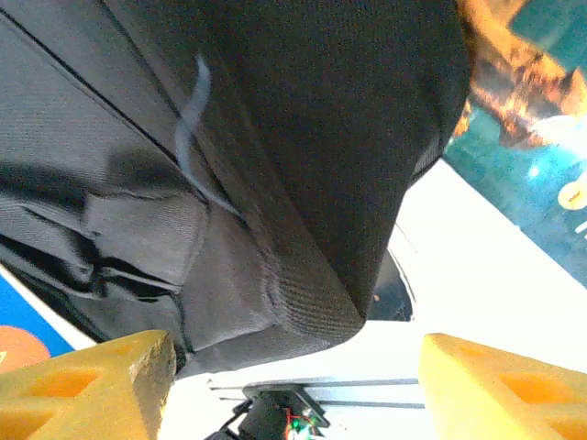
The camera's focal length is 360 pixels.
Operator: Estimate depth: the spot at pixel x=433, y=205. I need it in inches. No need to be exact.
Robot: I'd estimate 7 inches.
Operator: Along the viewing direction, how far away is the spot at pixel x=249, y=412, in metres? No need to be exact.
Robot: 0.50 metres from the camera.
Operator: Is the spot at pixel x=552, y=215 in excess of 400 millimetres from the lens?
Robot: no
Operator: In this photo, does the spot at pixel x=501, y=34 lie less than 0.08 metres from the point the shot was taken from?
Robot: no
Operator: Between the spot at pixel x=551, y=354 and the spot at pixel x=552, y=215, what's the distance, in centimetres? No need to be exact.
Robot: Close to 9 centimetres.
